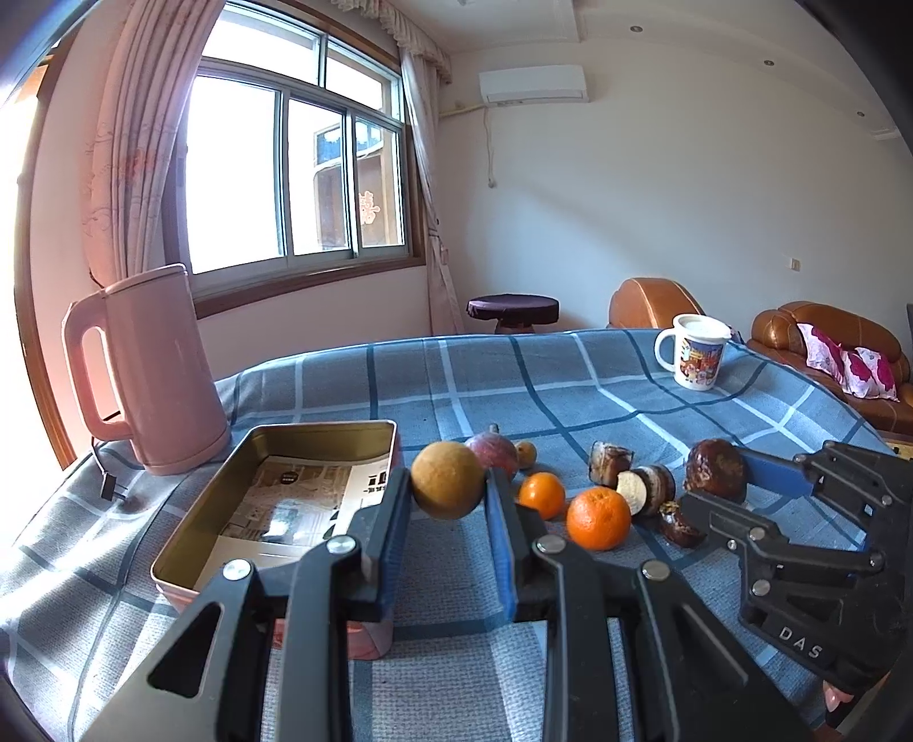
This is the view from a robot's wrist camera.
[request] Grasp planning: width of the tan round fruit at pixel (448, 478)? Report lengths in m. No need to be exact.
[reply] 0.02
